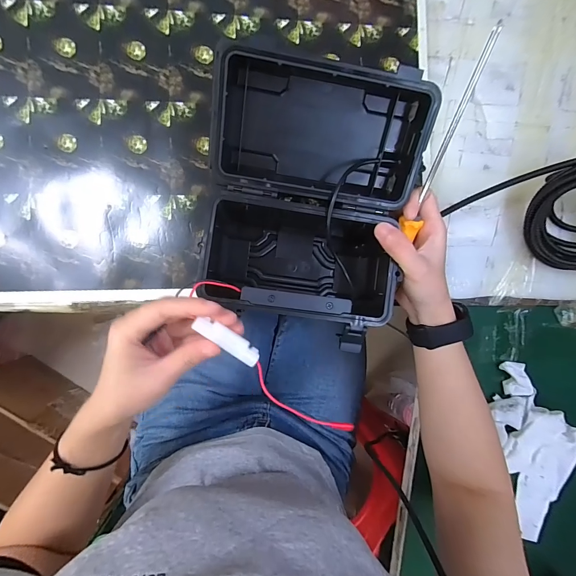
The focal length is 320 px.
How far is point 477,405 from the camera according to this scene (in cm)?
34.5

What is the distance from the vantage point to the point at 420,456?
392 mm

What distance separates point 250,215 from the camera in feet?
1.156

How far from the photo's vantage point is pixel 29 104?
13.52 inches

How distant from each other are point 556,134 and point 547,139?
0.048 ft

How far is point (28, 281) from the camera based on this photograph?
1.110 feet

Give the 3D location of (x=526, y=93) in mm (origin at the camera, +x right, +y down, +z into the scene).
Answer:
(300, -244, 408)

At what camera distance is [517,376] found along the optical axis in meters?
0.398

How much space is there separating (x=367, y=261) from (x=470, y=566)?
0.306 metres

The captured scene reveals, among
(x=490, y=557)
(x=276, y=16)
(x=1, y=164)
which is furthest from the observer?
(x=276, y=16)

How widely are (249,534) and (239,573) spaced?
0.037 metres

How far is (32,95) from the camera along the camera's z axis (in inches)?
13.51

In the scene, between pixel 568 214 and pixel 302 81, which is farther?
pixel 568 214

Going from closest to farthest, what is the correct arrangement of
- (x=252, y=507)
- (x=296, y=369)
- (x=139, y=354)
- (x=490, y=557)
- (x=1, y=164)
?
(x=139, y=354) < (x=252, y=507) < (x=490, y=557) < (x=1, y=164) < (x=296, y=369)

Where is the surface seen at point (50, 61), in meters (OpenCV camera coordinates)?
(-0.253, -0.241, 0.345)

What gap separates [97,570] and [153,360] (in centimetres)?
13.5

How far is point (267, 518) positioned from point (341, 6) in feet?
1.772

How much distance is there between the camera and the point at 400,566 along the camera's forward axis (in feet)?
1.271

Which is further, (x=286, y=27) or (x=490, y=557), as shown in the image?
(x=286, y=27)

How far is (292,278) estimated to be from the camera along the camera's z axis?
36.5cm

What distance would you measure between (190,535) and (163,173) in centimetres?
33.5

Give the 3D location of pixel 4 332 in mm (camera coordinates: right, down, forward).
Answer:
(-845, 133, 967)
